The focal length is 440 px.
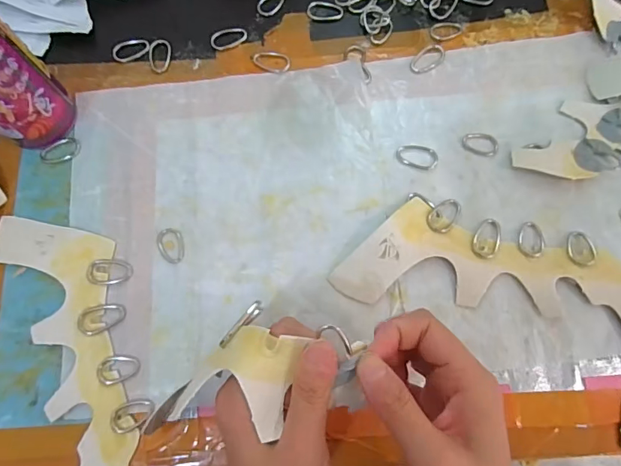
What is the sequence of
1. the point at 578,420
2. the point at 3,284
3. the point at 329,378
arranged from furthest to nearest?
1. the point at 3,284
2. the point at 578,420
3. the point at 329,378

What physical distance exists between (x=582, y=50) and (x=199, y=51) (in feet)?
1.120

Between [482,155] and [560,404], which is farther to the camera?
[482,155]

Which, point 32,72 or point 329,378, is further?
point 32,72

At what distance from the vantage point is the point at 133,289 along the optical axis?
34.8cm

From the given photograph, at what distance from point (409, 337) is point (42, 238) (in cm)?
29.6

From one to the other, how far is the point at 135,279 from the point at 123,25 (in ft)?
0.803

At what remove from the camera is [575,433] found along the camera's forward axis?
1.013ft

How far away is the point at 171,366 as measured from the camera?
330 mm

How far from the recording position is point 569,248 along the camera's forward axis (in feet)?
1.117

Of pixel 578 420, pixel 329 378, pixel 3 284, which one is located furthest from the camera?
pixel 3 284

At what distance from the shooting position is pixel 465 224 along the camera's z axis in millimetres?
351

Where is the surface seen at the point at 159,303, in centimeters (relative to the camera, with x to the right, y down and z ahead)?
(-11.7, 5.5, 34.3)

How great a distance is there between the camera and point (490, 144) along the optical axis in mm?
367

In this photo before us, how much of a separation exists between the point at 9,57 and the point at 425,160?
31.4cm

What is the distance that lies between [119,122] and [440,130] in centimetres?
27.8

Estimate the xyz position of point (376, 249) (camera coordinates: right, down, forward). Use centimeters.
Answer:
(5.0, 1.3, 33.6)

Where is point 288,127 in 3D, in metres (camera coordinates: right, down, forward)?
(-0.019, -0.090, 0.379)

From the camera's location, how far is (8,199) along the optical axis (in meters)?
0.371

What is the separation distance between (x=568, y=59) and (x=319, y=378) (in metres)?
0.355

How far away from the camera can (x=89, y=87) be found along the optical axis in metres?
0.399

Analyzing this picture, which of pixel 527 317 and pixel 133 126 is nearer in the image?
pixel 527 317

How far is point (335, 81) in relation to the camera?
38.9 cm
